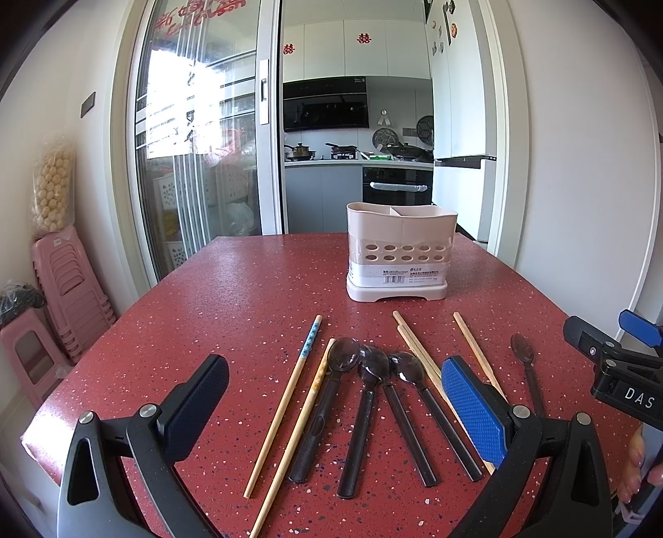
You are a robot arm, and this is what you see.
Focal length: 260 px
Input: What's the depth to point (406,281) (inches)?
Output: 14.1 inches.
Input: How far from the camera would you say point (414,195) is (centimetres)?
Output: 194.7 centimetres.
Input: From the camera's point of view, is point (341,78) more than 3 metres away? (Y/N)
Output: N.
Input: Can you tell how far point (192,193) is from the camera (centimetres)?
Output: 77.4 centimetres.
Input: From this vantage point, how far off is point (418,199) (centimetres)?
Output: 195.6 centimetres.
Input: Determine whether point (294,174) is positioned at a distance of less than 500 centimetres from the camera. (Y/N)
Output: Y.
